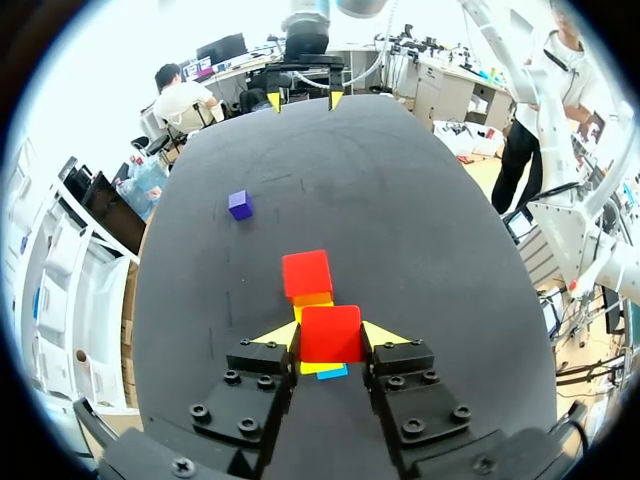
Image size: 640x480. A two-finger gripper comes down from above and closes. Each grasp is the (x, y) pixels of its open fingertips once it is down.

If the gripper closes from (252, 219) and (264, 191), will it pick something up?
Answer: No

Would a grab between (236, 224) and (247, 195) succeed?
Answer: Yes

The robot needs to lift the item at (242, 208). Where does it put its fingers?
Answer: [[228, 213], [258, 204]]

